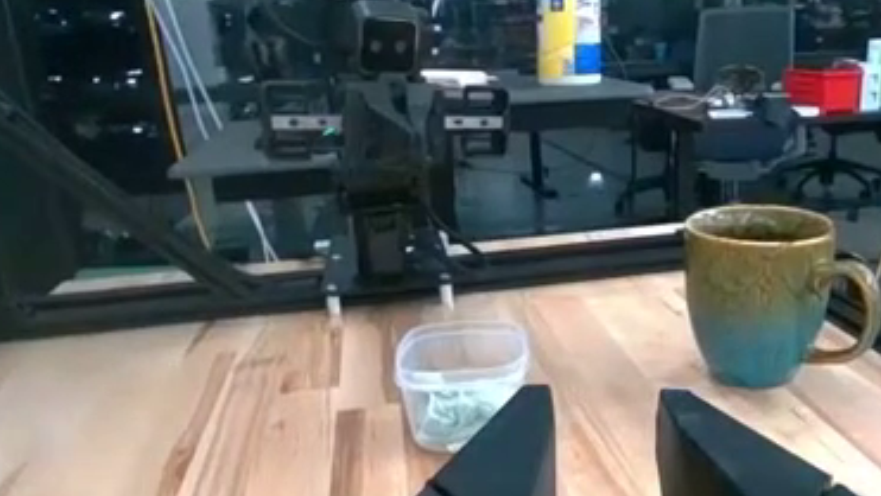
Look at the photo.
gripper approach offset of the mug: 0.370 meters
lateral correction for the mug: Right
